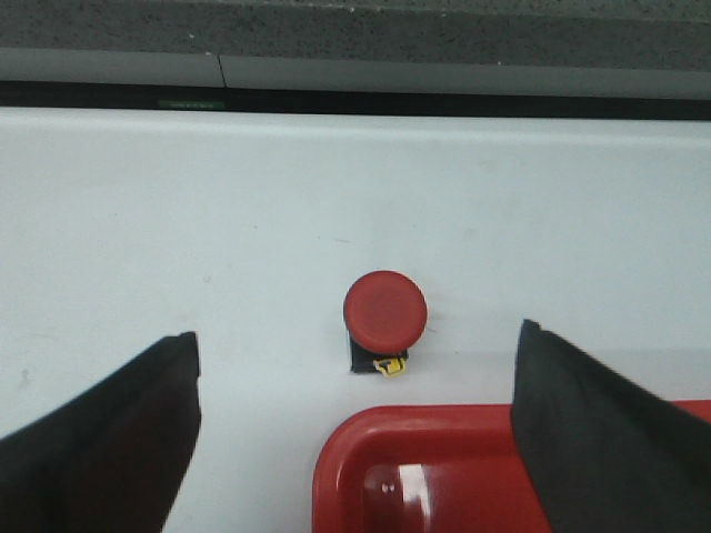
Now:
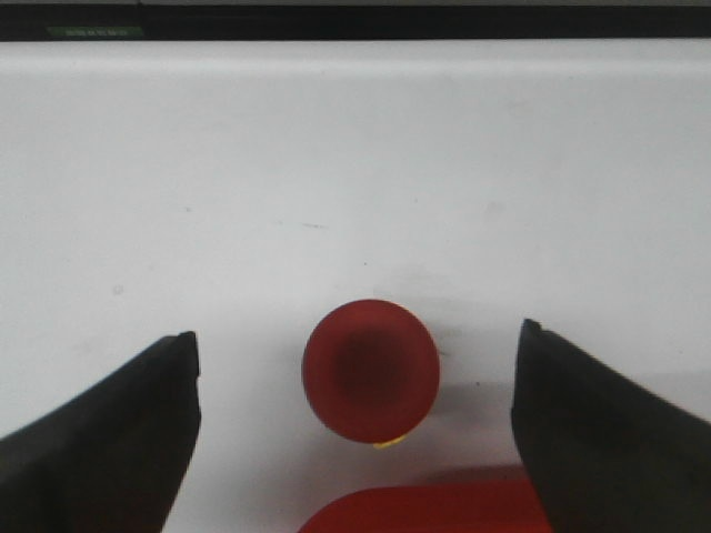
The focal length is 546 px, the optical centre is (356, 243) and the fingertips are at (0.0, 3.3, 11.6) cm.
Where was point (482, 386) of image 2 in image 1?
[460, 354]
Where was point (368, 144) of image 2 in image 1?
[381, 186]
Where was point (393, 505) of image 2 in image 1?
[394, 414]
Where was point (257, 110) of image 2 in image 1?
[305, 161]
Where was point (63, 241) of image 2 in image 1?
[170, 246]
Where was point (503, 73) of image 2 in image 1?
[476, 141]
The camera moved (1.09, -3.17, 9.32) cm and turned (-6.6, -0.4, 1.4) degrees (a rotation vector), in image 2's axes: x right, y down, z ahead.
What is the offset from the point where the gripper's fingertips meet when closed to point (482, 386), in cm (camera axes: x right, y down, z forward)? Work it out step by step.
Same point in image 1: (460, 354)
Lens distortion: small
Without the rotation = (460, 354) rotated by (6.6, 0.4, -1.4) degrees = (464, 287)
Disparity in y = 287 - 386 = -99 px
Pixels from centre = 287 - 243 = 44 px
Depth = (focal length * move down - pixels from centre * move ahead) / disparity = (546 * (-3.17) - 44 * 9.32) / (-99) = (-1730.82 - 410.08) / (-99) = -2140.9 / (-99) = 21.6 cm
Right of the camera = (x - centre x) * depth / focal length = (482 - 356) * 21.6 / 546 = 5.0 cm
Down from the camera = (y - centre y) * depth / focal length = (386 - 243) * 21.6 / 546 = 5.7 cm
Offset = (right, down, depth) - fingertips = (5.0, 5.7, 21.6) - (0.0, 3.3, 11.6) = (5.0, 2.4, 10.0) cm
Between the fingers? no
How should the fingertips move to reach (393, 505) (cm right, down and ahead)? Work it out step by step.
Same point in image 1: (394, 414)
Lens distortion: small
Without the rotation = (394, 414) rotated by (6.6, 0.4, -1.4) degrees = (400, 346)
Disparity in y = 346 - 505 = -159 px
Pixels from centre = 346 - 243 = 103 px
Depth = (focal length * move down - pixels from centre * move ahead) / disparity = (546 * (-3.17) - 103 * 9.32) / (-159) = (-1730.82 - 959.96) / (-159) = -2690.78 / (-159) = 16.9 cm
Right of the camera = (x - centre x) * depth / focal length = (393 - 356) * 16.9 / 546 = 1.1 cm
Down from the camera = (y - centre y) * depth / focal length = (505 - 243) * 16.9 / 546 = 8.1 cm
Offset = (right, down, depth) - fingertips = (1.1, 8.1, 16.9) - (0.0, 3.3, 11.6) = (1.1, 4.8, 5.3) cm
Between the fingers? no
